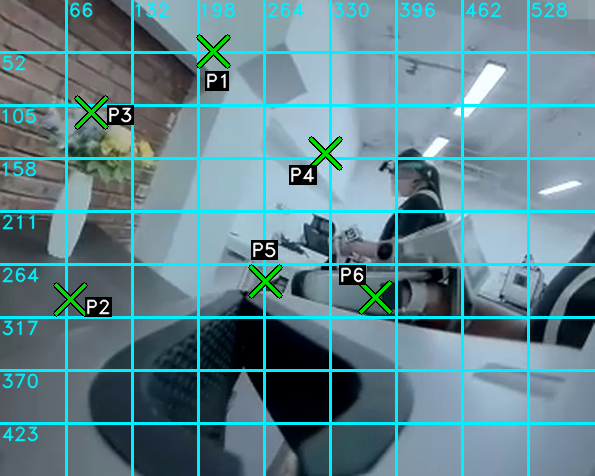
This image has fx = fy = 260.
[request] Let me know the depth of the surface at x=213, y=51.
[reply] The depth is 0.722 metres.
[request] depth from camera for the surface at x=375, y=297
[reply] Around 0.191 metres.
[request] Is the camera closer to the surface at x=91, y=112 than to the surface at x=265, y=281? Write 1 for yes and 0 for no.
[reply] 1
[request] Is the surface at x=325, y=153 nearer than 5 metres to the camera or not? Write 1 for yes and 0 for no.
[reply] 1
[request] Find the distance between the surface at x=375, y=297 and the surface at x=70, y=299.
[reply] Best guess: 0.502 metres.
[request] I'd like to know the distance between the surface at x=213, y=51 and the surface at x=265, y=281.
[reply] Looks like 2.045 metres.
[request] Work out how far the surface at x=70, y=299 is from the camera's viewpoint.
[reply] It's roughly 0.380 metres from the lens.
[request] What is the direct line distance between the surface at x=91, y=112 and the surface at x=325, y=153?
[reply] Around 2.263 metres, point to point.
